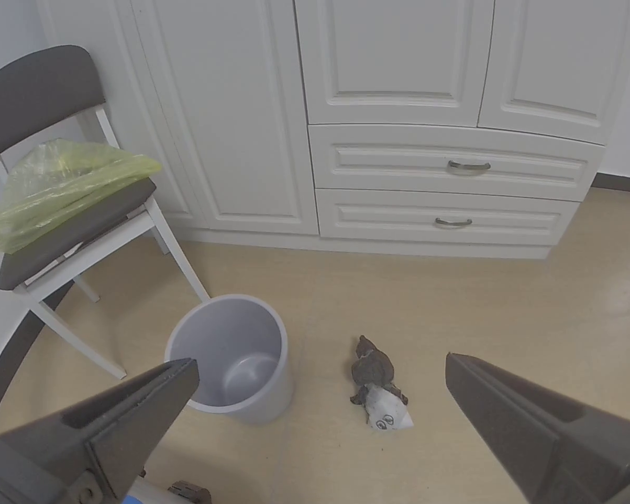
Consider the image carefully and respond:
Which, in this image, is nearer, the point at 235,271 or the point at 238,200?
the point at 238,200

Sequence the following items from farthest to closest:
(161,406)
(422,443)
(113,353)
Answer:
(113,353), (422,443), (161,406)

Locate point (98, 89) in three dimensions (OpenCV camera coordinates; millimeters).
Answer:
(-608, -434, 545)

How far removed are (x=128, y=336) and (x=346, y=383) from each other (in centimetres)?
67.2

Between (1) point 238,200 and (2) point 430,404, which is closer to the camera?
(2) point 430,404

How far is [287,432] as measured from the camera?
551 millimetres

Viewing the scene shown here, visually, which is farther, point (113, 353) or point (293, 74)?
point (113, 353)

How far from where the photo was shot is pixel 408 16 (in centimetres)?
39.2

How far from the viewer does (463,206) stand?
690 millimetres

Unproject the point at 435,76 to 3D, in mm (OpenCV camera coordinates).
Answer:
(254, -362, 468)

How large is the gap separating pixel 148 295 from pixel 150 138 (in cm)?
51.9

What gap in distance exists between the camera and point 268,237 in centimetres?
92.9

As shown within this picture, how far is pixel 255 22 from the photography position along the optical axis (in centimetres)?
44.0

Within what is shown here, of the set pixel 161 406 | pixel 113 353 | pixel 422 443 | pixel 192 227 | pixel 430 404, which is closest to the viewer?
pixel 161 406

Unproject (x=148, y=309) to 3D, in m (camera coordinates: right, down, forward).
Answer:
(-0.551, 0.198, 0.815)

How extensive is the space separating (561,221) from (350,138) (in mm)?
698

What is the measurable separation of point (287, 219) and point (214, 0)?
0.617 metres

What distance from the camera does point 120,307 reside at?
82.3cm

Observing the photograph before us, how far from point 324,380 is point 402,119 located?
63.6 centimetres

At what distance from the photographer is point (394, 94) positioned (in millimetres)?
516

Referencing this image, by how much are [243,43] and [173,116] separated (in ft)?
0.954

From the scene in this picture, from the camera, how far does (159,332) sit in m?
0.750

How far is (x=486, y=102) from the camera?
1.581ft
